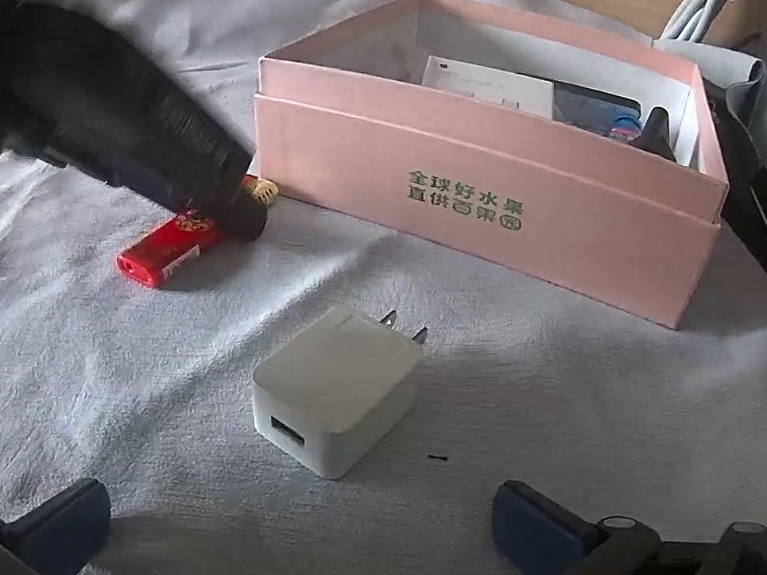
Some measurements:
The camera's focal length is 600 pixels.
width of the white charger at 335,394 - 0.049 m
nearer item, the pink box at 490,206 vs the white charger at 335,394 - The white charger
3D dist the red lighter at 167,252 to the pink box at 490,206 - 0.128 m
